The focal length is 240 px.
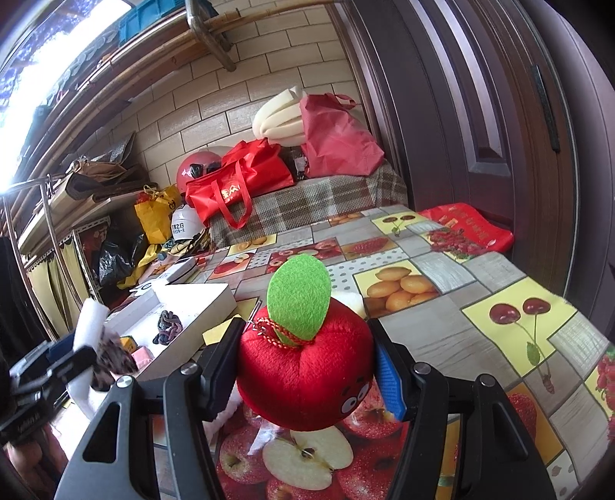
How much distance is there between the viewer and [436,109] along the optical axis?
0.620m

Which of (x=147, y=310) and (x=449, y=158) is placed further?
(x=449, y=158)

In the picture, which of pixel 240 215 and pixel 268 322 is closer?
pixel 268 322

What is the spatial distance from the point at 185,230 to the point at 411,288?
0.925m

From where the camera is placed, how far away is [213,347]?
3.52 inches

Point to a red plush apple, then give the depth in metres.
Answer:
[308,377], 0.079 metres

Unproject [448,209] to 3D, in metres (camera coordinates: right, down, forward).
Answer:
(0.491, -0.174, 0.691)

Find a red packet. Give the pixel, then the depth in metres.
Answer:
[469, 227], 0.583 metres

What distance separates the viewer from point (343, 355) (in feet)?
0.270

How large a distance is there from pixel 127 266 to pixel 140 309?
0.696 m

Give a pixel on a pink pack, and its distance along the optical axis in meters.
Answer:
(142,356), 0.235 meters

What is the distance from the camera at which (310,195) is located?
0.784m

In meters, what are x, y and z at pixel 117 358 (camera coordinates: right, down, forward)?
(-0.204, 0.106, 0.180)

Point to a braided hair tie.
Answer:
(167, 327)

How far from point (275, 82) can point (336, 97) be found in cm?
33.1

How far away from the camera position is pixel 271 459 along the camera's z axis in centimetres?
13.1

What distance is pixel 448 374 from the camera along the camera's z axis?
158mm

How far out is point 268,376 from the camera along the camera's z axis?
8.2 cm

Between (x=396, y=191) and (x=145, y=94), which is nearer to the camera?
(x=396, y=191)

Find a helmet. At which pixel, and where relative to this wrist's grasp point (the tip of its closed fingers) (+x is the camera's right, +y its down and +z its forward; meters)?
(200, 165), offset (-0.434, -0.429, 0.733)

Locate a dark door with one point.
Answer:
(481, 96)

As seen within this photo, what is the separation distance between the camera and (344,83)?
0.907 m

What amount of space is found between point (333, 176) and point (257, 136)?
35.3cm
